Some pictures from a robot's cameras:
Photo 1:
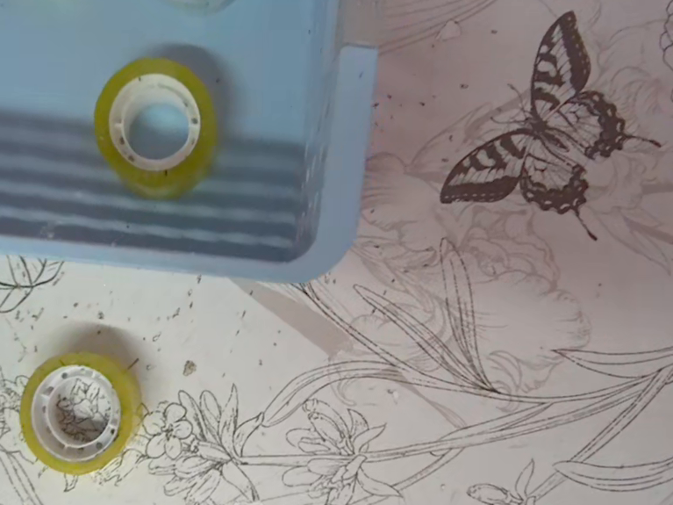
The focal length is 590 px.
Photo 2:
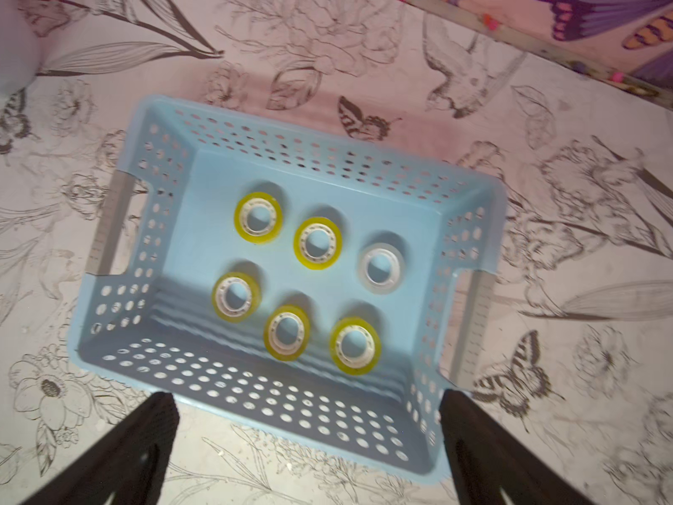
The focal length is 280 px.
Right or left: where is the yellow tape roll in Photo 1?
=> Left
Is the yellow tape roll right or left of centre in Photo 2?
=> Left
